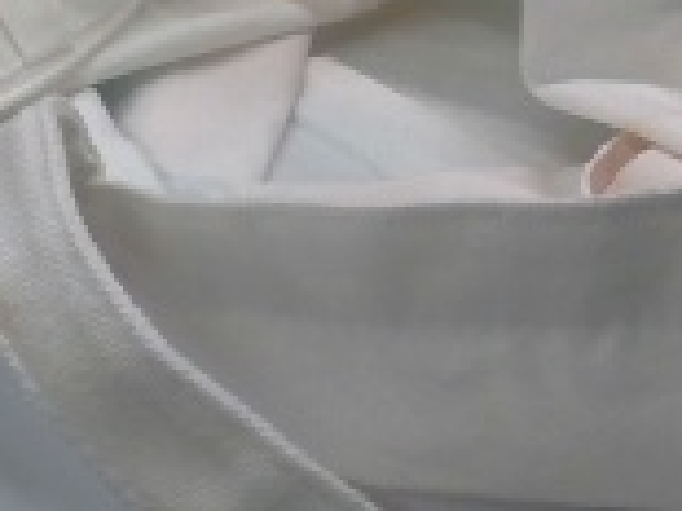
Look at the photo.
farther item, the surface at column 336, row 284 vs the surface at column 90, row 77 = The surface at column 90, row 77.
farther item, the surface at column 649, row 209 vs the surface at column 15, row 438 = The surface at column 15, row 438.
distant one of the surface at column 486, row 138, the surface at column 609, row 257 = The surface at column 486, row 138.
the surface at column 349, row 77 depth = 13.6 inches.
